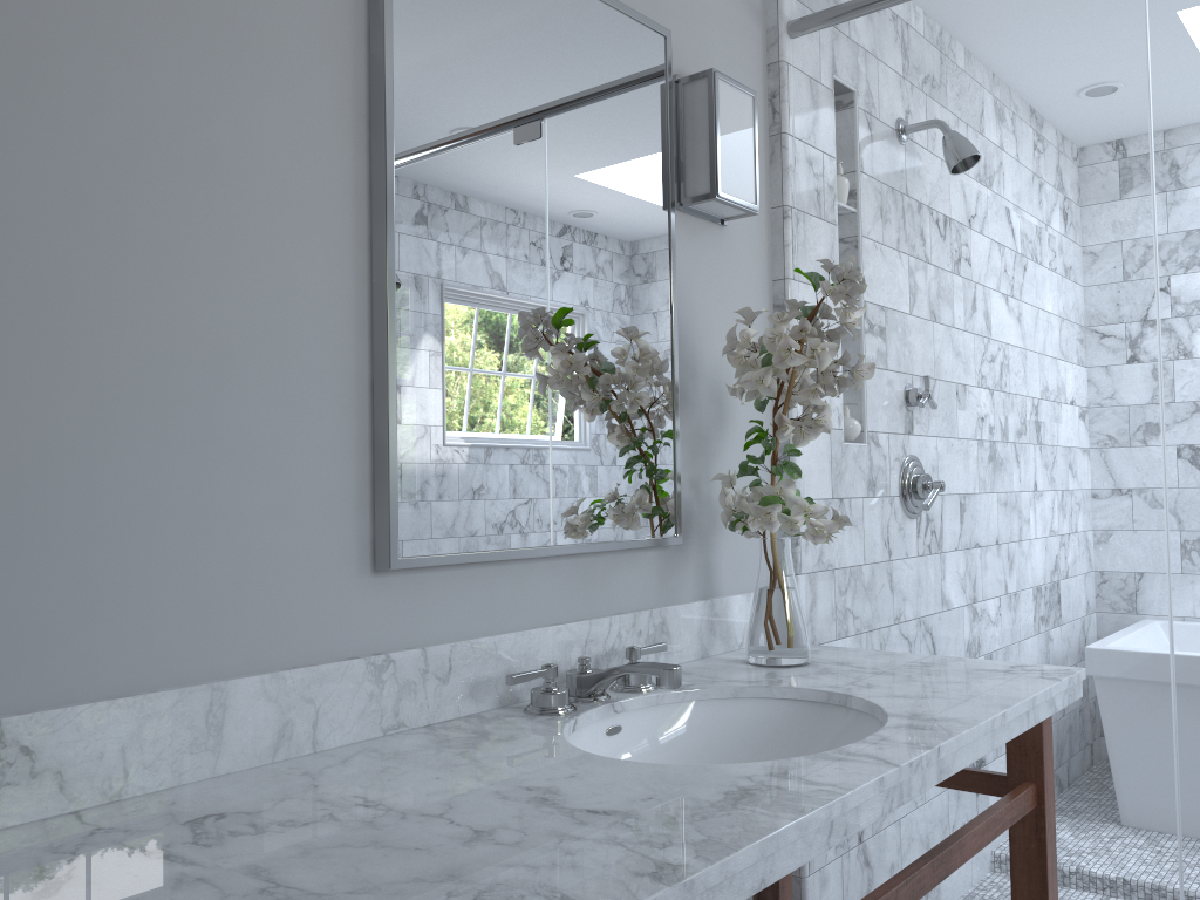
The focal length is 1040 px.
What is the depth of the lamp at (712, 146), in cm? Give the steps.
Endpoints: (716, 70), (719, 223)
True size ≈ 30.2 cm
Apparent size = √((719 − 716)² + (223 − 70)²) = 153 px
Depth = focal length × true size ÷ apparent size = 1040 × 30.2 ÷ 153 = 205.3 cm
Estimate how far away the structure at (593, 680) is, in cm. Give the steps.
Endpoints: (506, 682), (667, 648)
True size ≈ 25.8 cm
Apparent size = √((667 − 506)² + (682 − 648)²) = 165 px
Depth = focal length × true size ÷ apparent size = 1040 × 25.8 ÷ 165 = 162.6 cm
